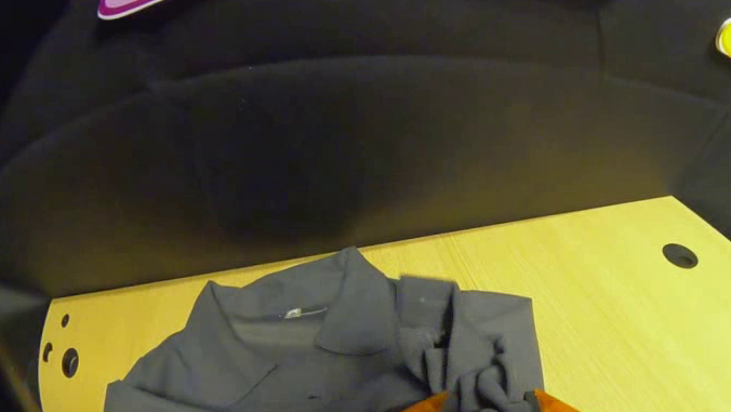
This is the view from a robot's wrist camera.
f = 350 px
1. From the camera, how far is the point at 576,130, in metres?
about 0.268 metres
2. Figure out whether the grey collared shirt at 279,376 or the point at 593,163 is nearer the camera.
the grey collared shirt at 279,376
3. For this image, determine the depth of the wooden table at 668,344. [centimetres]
about 19.9 centimetres
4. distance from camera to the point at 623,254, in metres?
about 0.317 metres
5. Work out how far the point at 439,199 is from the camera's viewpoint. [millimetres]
about 328 millimetres
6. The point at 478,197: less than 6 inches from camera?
no
